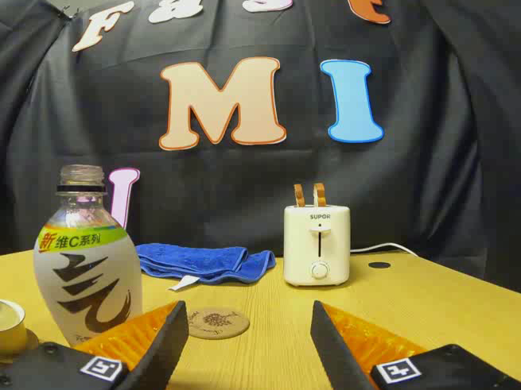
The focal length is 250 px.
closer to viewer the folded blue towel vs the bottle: bottle
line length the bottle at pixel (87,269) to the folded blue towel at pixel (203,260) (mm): 403
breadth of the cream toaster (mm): 98
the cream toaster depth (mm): 347
